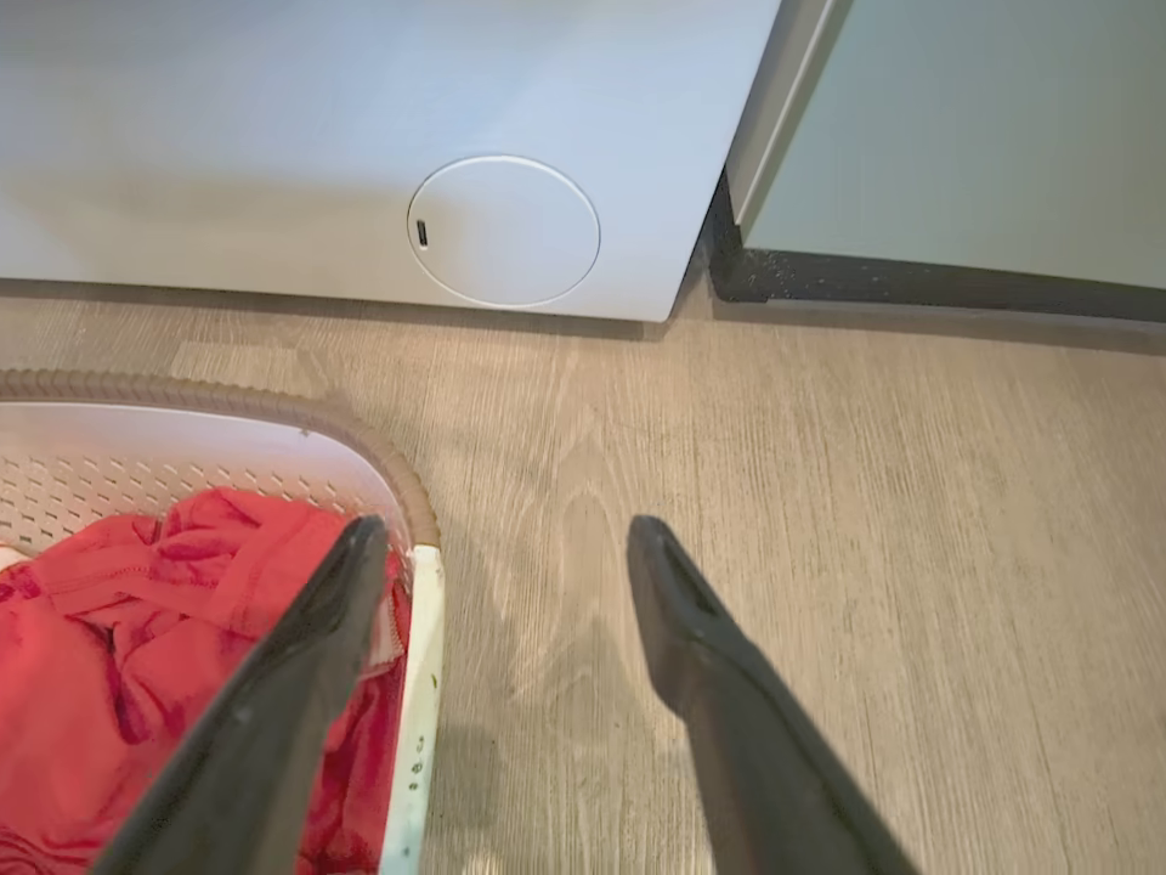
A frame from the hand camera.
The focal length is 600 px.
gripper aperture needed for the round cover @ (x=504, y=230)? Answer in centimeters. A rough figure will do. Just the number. 11
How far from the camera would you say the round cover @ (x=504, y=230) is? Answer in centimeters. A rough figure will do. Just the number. 34
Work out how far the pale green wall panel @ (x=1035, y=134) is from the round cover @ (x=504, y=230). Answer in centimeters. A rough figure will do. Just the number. 26
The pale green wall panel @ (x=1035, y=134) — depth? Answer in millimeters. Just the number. 273
